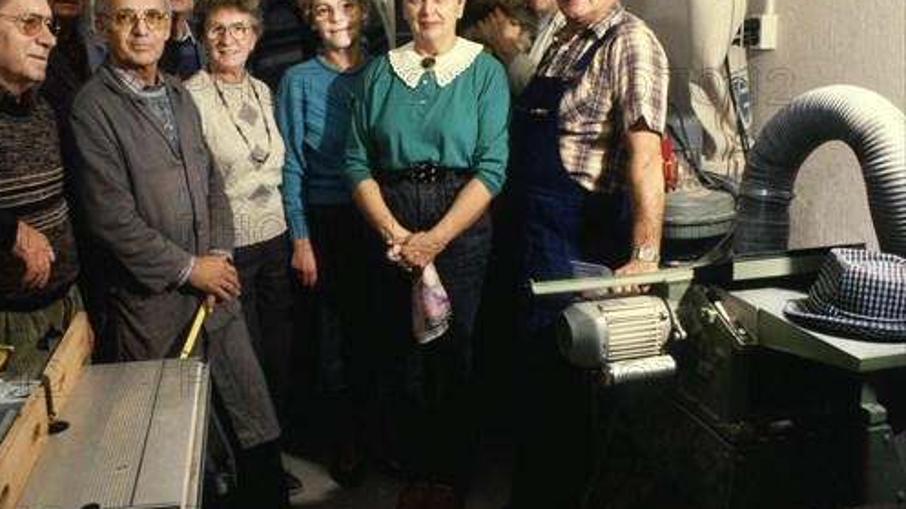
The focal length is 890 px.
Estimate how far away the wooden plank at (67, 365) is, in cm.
151.0
